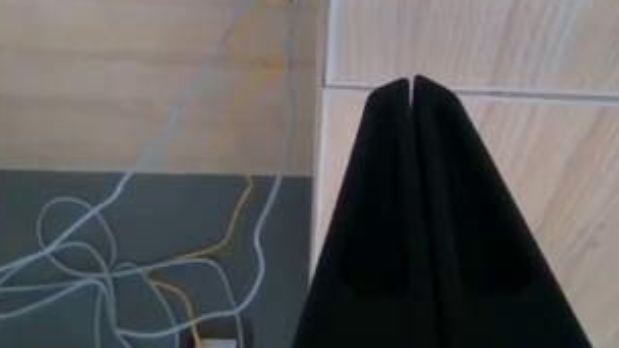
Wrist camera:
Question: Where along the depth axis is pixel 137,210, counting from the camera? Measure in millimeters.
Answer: 1194 mm.

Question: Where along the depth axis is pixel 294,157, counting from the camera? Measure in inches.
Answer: 46.5 in.

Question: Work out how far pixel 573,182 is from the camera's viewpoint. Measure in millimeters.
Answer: 421 mm.

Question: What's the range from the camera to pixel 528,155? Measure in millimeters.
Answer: 400 mm.

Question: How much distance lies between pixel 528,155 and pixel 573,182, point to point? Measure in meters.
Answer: 0.044 m.

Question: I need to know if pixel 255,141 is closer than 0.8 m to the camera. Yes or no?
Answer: No.

